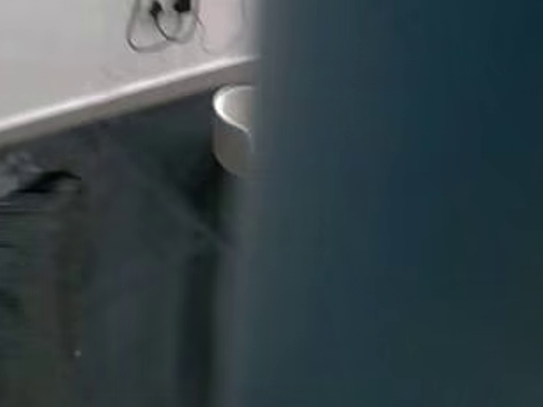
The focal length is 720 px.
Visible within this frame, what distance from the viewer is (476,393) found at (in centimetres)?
6.8

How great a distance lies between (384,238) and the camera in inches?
2.50

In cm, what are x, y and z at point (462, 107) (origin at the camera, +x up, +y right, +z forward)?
(0.8, 1.5, 5.7)

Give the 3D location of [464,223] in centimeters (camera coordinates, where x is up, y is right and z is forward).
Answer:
(-0.1, 1.6, 6.2)

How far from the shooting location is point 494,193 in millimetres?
60

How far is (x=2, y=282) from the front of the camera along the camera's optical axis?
0.07m

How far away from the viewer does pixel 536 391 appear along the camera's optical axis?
0.07 m

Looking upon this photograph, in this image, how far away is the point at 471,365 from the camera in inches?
2.62

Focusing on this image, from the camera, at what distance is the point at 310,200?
0.06 m

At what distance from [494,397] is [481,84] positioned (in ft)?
0.09

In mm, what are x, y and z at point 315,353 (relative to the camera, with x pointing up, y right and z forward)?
(-14, 4, 70)

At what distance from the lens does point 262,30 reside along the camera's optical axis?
0.206 feet

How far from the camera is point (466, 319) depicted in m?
0.07
